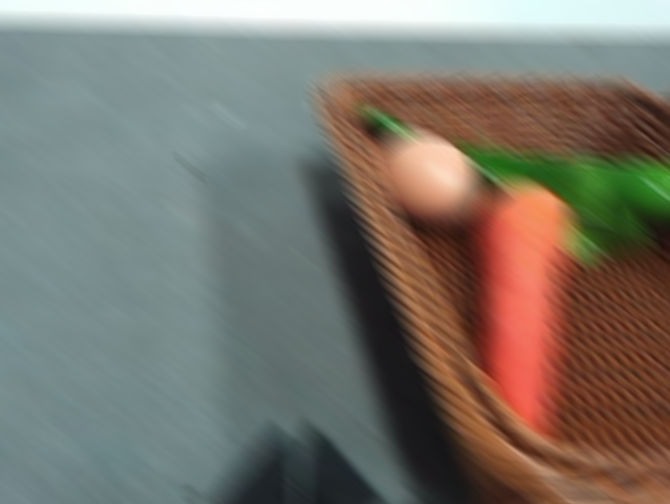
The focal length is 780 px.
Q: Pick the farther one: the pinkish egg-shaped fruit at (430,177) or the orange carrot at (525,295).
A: The pinkish egg-shaped fruit
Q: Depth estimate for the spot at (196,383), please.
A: 12.4 inches
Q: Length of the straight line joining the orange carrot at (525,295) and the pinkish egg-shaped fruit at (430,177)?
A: 4.0 inches
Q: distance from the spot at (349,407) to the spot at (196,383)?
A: 2.4 inches
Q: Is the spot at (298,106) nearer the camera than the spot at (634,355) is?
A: No
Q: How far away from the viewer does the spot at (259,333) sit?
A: 13.6 inches
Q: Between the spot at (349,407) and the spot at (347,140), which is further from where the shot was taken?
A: The spot at (347,140)
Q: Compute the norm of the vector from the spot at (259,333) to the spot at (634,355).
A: 6.2 inches
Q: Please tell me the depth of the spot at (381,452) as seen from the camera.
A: 11.5 inches
